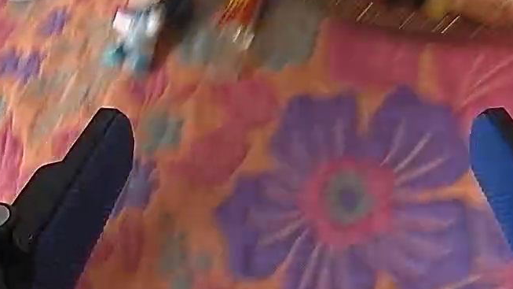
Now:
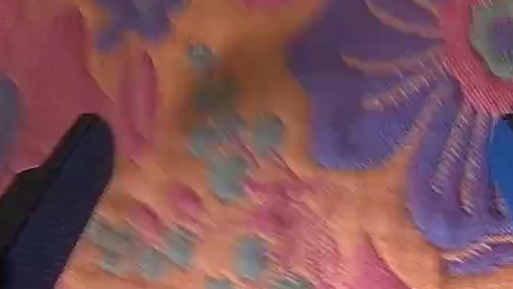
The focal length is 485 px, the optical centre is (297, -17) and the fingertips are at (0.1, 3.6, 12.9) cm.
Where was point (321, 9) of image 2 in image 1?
[235, 188]
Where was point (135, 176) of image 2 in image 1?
[129, 286]
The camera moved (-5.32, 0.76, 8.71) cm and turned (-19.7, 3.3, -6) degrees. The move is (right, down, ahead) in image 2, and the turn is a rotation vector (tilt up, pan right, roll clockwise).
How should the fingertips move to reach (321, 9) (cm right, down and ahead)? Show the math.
Match in image 1: (235, 188)
Lens distortion: noticeable, but triangulation still works here
Corrected for the turn = (235, 188) rotated by (19.7, -3.3, 6) degrees = (201, 3)
Disparity in x = 201 - 321 = -120 px
Pixels from centre = 201 - 297 = -96 px
Depth = (focal length × move right - pixels from centre × move ahead) / disparity = (485 × (-5.32) - (-96) × 8.71) / (-120) = (-2580.2 - (-836.16)) / (-120) = -1744.04 / (-120) = 14.5 cm
Right of the camera = (x - centre x) × depth / focal length = (321 - 297) × 14.5 / 485 = 0.7 cm
Down from the camera = (y - centre y) × depth / focal length = (9 - (-17)) × 14.5 / 485 = 0.8 cm
Offset = (right, down, depth) - fingertips = (0.7, 0.8, 14.5) - (0.1, 3.6, 12.9) = (0.6, -2.8, 1.6) cm
Between the fingers? no
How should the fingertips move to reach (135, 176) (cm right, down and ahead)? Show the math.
Match in image 1: (129, 286)
Lens distortion: too large to triangulate
Depth ≈ 12.0 cm
Right of the camera ≈ -4.4 cm
Down from the camera ≈ 5.3 cm
Offset = (right, down, depth) - fingertips = (-4.4, 5.3, 12.0) - (0.1, 3.6, 12.9) = (-4.5, 1.7, -0.9) cm
Between the fingers? maybe
